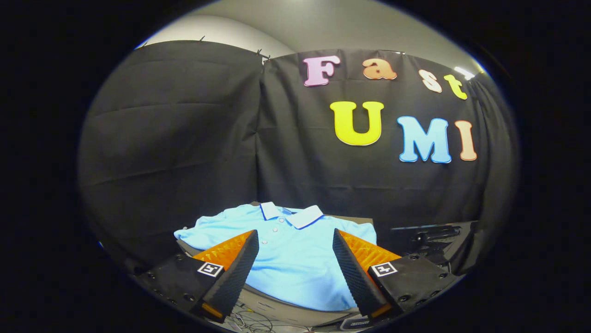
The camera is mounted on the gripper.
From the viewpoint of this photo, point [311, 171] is 90cm away.
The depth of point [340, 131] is 84cm.
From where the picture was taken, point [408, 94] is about 63cm away.
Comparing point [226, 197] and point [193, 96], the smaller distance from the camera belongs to point [193, 96].
